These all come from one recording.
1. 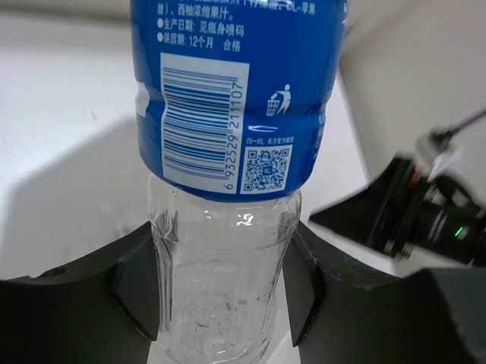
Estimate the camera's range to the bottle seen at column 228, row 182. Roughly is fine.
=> Looks like 78 mm.
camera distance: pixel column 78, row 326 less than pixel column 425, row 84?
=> yes
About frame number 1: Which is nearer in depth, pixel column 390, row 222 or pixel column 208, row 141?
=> Pixel column 208, row 141 is nearer the lens.
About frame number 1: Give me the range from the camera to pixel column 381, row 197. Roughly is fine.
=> About 309 mm from the camera.
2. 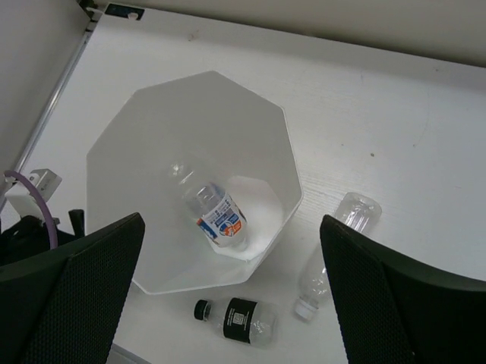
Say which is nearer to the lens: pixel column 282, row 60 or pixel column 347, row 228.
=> Pixel column 347, row 228 sits closer.
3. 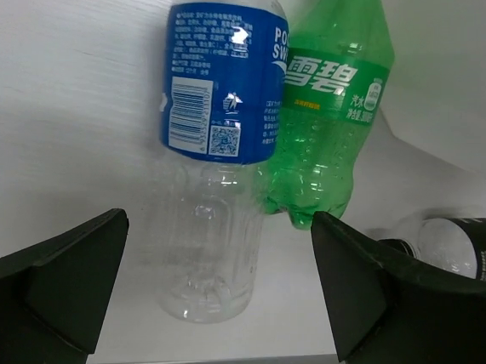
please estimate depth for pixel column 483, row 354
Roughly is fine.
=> Its depth is about 55 mm.
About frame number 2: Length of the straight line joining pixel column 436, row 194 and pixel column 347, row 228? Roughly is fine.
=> ~467 mm
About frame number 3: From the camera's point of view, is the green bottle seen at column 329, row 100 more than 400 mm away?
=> no
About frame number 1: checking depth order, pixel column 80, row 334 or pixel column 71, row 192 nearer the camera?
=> Closer: pixel column 80, row 334
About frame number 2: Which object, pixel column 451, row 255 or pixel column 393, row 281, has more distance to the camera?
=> Pixel column 451, row 255 is further away.
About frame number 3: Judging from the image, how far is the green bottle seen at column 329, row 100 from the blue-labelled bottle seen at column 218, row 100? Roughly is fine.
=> About 59 mm apart.
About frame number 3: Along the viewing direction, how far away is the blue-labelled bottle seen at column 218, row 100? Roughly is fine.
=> About 145 mm.
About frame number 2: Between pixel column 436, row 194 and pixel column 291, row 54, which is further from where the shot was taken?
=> Pixel column 291, row 54, I'd say.
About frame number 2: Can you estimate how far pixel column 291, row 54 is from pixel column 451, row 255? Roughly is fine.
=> About 470 mm apart.
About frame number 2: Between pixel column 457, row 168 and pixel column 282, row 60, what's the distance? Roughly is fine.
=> Close to 380 mm.
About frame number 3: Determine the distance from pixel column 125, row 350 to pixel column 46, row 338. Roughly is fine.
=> Roughly 193 mm.
